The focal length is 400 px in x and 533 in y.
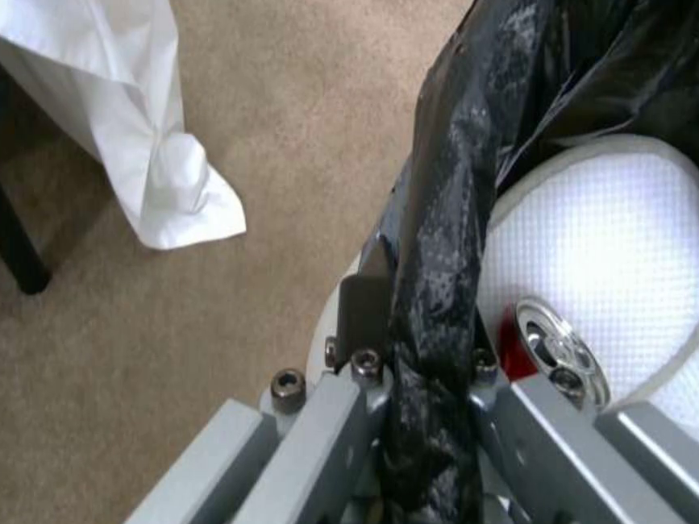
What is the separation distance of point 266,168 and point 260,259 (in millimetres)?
108

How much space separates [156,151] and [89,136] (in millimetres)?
64

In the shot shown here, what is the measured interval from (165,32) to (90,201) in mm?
168

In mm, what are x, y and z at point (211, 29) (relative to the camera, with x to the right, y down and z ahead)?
(-210, -267, 611)

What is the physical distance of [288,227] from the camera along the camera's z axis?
52.5 centimetres

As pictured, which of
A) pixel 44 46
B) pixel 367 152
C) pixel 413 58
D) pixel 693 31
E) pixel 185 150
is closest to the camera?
pixel 693 31

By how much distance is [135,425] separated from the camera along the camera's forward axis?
391 millimetres

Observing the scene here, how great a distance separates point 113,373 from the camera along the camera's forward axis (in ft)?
1.32

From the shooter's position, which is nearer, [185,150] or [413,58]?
[185,150]

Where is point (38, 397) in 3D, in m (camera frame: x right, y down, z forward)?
(-0.289, 0.095, 0.373)

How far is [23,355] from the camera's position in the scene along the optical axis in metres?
0.38

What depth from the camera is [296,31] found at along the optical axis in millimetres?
670

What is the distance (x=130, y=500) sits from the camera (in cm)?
36.7

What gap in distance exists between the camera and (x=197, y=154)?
18.88 inches

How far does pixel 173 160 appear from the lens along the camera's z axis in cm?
46.6

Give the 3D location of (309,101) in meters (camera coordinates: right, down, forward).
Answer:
(-0.062, -0.188, 0.621)

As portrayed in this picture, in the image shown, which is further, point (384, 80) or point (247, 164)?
point (384, 80)

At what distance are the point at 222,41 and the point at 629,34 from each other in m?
0.58

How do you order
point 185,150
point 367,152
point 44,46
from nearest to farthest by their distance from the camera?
point 44,46 < point 185,150 < point 367,152

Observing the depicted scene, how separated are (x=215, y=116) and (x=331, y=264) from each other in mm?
225

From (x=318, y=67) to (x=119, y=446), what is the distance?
49.2 cm

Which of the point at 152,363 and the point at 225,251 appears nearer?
the point at 152,363

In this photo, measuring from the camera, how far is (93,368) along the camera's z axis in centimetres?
39.7
